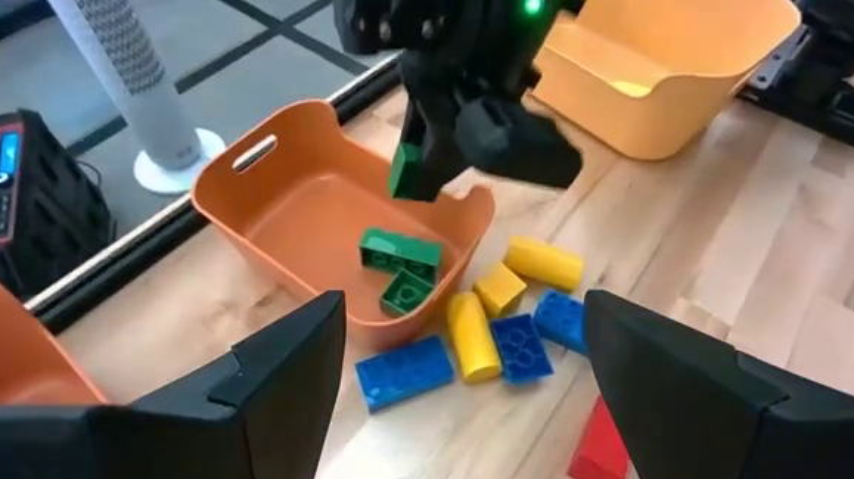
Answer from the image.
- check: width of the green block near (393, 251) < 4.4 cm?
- Yep.
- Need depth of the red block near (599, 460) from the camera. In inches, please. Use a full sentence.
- Relative to the camera, the red block near (599, 460) sits at a depth of 11.8 in.
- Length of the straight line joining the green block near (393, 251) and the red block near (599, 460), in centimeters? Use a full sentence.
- The red block near (599, 460) lies at a distance from the green block near (393, 251) of about 20.2 cm.
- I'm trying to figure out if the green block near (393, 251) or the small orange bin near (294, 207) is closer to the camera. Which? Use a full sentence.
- Between the green block near (393, 251) and the small orange bin near (294, 207), the one more in the foreground is the green block.
